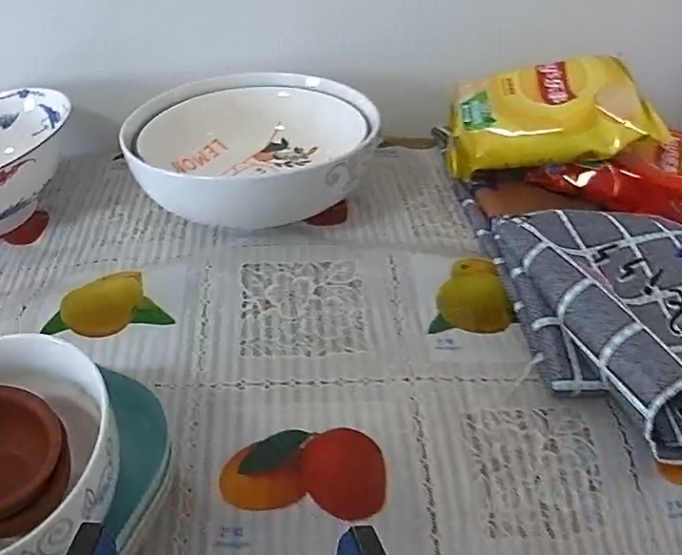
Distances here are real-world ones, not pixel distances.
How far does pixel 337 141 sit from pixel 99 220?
0.667 feet

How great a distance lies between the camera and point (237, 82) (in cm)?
50.6

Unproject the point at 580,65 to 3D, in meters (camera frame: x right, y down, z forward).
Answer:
(0.205, -0.183, 0.446)

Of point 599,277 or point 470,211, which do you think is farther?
point 470,211

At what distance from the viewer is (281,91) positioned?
505 mm

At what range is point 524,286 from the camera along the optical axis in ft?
1.17

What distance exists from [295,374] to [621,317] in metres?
0.19

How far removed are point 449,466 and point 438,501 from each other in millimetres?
21

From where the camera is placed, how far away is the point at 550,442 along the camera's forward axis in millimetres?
302

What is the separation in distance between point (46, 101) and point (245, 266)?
26.0 cm

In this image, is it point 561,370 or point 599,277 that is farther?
point 599,277

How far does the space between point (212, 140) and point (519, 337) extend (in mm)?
303

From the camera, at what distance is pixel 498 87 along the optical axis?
0.47 metres

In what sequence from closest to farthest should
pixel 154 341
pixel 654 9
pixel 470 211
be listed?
pixel 154 341
pixel 470 211
pixel 654 9

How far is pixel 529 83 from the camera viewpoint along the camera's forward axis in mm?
464

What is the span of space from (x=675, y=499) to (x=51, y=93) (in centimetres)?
55.5

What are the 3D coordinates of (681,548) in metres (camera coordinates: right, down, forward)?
(0.192, 0.130, 0.254)

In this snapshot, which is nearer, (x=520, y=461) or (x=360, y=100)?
(x=520, y=461)

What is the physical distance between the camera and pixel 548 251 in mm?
347

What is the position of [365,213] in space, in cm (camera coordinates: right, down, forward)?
(2.0, -5.0, 45.8)

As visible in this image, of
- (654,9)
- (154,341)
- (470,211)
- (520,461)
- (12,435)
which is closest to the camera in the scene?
(12,435)

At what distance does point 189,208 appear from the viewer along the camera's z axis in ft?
1.28

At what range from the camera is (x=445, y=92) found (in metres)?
0.56
